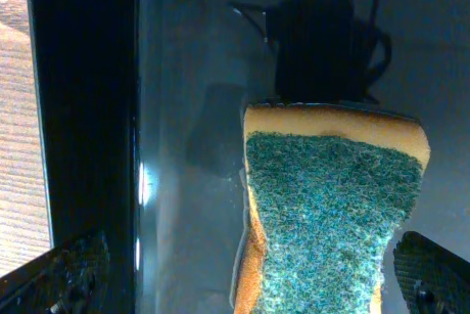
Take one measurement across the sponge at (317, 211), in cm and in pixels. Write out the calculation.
True size ≈ 4.6 cm
Opposite edges: (249, 207), (407, 217)
Size in the image = √((407 − 249)² + (217 − 207)²) = 158 px
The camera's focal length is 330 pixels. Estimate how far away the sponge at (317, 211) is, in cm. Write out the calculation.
Distance = focal length × true size ÷ size in the image = 330 × 4.6 ÷ 158 = 9.6 cm
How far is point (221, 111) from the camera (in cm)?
12.3
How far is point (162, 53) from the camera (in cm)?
11.9
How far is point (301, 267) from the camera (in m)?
0.101
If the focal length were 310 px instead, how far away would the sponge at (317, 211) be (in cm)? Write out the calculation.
Distance = focal length × true size ÷ size in the image = 310 × 4.6 ÷ 158 = 9.0 cm
